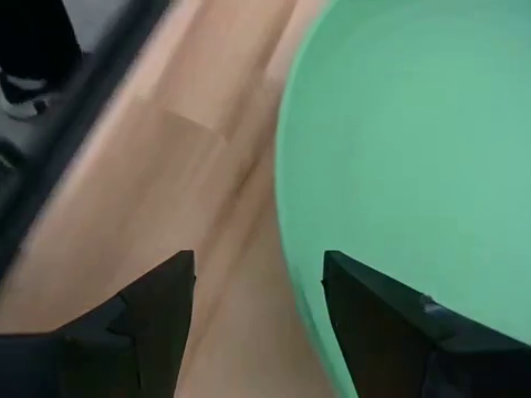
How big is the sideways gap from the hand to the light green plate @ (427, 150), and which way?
About 86 mm right.
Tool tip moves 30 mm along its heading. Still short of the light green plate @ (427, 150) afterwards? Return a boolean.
true
